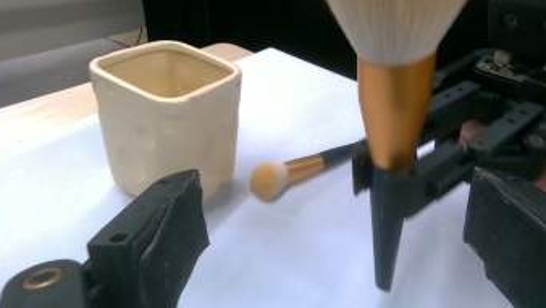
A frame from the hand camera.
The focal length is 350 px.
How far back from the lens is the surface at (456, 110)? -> About 18.3 centimeters from the camera.
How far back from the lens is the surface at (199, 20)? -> About 142.0 centimeters from the camera.
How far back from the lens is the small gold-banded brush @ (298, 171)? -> About 32.8 centimeters from the camera.
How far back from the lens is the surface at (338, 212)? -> About 31.3 centimeters from the camera.
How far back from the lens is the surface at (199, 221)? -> About 9.6 centimeters from the camera.
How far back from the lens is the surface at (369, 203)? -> About 32.6 centimeters from the camera.
